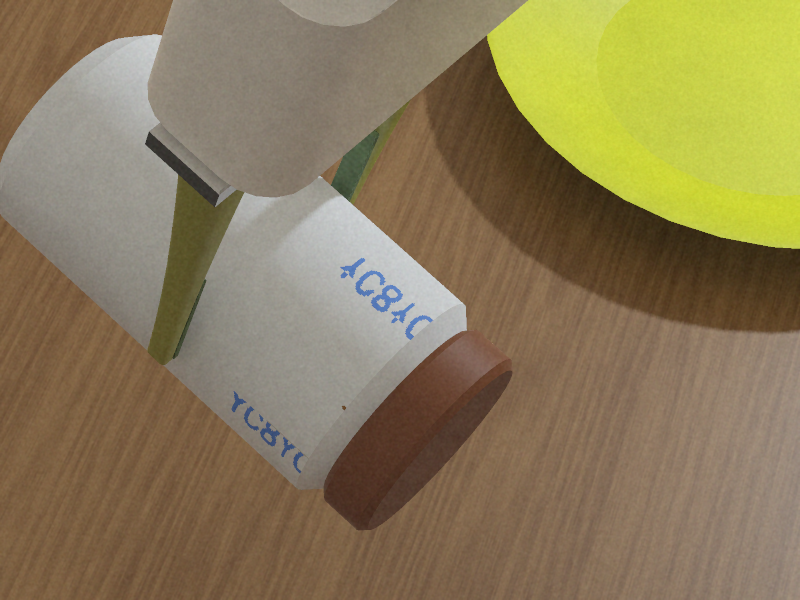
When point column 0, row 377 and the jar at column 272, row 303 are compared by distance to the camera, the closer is the jar at column 272, row 303.
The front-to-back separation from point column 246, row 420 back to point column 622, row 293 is 19.2cm.
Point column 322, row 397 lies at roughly 66.8cm from the camera.
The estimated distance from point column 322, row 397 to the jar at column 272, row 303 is 2.6cm.
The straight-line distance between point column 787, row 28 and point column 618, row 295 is 14.3cm.
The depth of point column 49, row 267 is 85.3cm.
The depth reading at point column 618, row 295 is 87.3cm.
